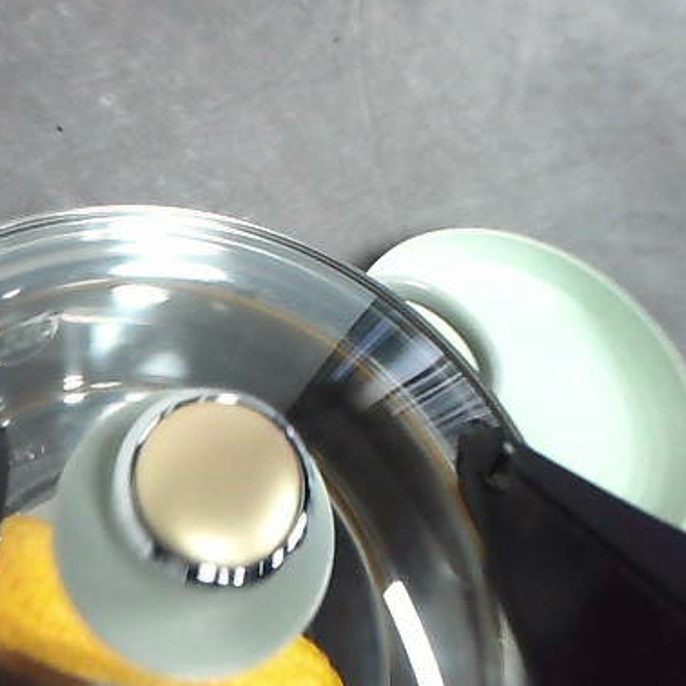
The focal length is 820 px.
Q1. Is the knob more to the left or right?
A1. Left.

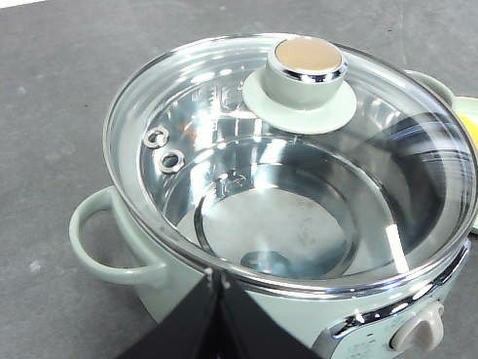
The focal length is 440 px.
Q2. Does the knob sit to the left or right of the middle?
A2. Right.

